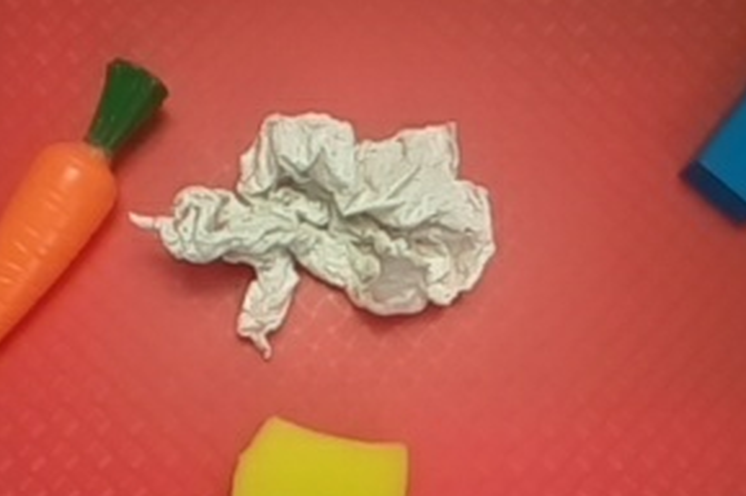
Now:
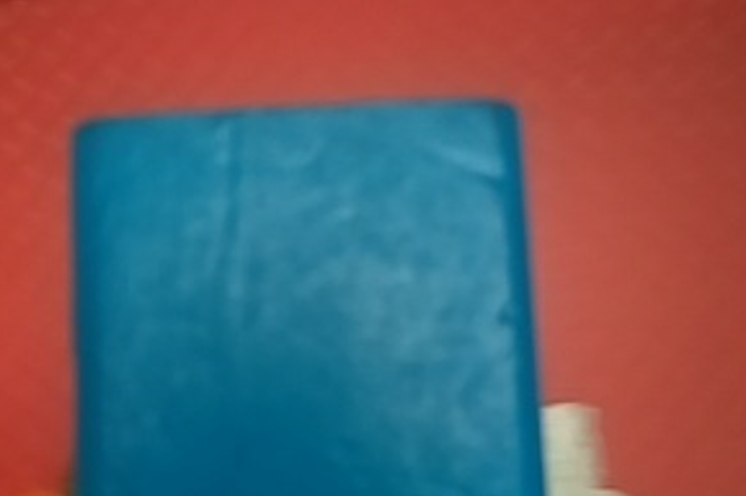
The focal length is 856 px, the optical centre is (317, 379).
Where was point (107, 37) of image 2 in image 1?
out of view
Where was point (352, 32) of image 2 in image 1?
out of view
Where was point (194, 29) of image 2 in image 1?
out of view
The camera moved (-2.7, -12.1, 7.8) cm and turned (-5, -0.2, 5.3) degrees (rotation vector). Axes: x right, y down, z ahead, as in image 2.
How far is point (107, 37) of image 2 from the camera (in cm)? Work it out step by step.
In image 1: out of view, so can't triangulate
Depth by eye ≈ 22.4 cm
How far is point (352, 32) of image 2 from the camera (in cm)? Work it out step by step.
In image 1: out of view, so can't triangulate
Depth by eye ≈ 22.3 cm
